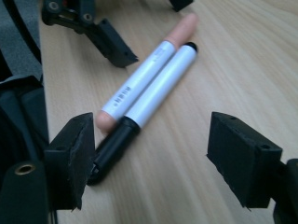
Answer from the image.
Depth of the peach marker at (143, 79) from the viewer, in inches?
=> 5.9
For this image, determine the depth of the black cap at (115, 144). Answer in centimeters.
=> 12.2
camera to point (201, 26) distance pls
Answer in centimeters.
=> 20.1
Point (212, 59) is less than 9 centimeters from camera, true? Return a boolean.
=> False
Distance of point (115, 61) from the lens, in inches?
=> 6.4
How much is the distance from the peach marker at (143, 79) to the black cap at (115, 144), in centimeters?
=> 5.3
